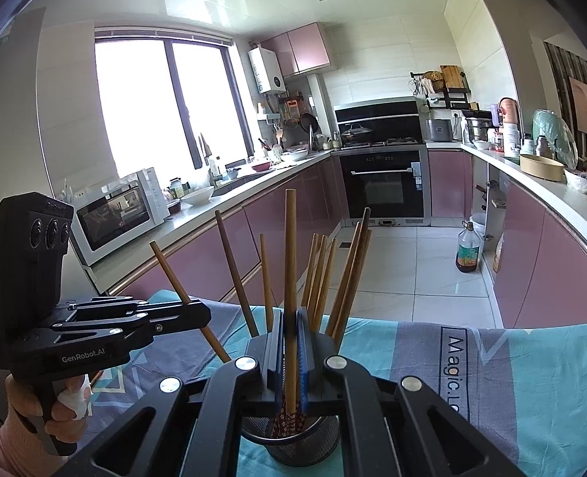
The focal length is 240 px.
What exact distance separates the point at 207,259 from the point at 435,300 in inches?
49.68

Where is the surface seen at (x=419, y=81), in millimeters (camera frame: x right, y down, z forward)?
(1315, -1676, 1896)

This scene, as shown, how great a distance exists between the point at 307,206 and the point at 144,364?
62.06 inches

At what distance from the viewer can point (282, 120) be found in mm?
2393

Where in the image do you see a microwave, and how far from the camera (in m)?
(116, 213), 0.736 m

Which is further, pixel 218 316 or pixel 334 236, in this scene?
pixel 334 236

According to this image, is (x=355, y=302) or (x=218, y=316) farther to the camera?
(x=355, y=302)

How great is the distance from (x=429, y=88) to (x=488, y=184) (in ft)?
4.63

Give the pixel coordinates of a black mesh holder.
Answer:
(302,438)

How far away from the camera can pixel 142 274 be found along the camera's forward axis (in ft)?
2.18

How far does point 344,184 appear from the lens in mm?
2298

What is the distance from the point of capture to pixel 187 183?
147.6cm

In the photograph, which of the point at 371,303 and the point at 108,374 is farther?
the point at 371,303

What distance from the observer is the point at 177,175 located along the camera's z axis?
5.064 feet

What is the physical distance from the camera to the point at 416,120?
80.06 inches

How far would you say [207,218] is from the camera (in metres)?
0.94

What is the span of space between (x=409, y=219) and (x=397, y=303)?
3.704ft

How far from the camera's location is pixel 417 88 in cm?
194.7

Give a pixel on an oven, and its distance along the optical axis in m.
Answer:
[383,181], 2.115 m

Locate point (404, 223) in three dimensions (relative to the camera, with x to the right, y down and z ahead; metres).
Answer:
(1.078, -0.164, 2.195)
